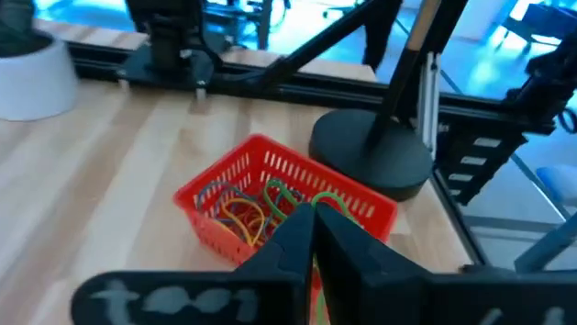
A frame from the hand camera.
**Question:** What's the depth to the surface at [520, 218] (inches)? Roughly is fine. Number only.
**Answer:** 62

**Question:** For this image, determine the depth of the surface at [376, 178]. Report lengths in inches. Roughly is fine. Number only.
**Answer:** 13

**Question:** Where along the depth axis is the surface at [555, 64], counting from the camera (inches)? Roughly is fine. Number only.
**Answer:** 18

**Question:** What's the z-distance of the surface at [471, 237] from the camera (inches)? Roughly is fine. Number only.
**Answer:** 12

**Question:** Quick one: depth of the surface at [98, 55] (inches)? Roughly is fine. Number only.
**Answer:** 19

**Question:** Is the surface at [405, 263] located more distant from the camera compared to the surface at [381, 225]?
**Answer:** no

